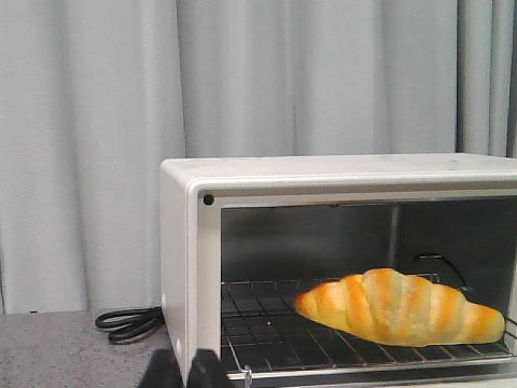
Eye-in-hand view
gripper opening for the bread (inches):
2.2
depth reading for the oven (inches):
25.4
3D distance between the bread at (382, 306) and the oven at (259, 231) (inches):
10.2
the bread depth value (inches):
15.7
